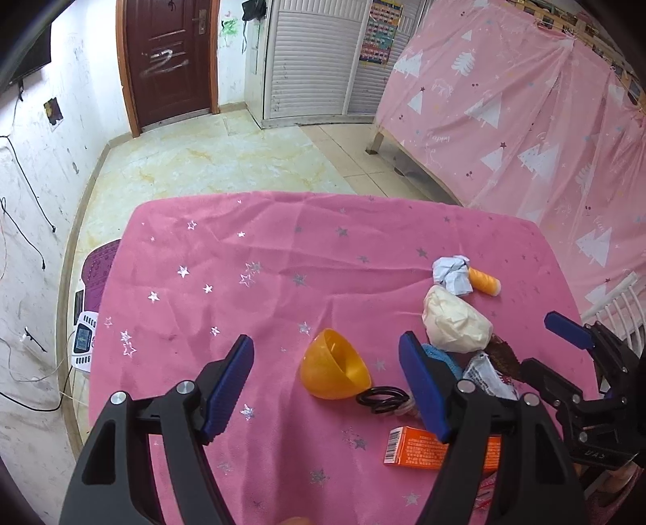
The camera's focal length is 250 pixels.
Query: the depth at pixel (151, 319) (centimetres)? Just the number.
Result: 14.4
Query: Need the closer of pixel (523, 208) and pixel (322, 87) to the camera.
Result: pixel (523, 208)
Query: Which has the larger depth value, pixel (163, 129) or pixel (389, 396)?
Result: pixel (163, 129)
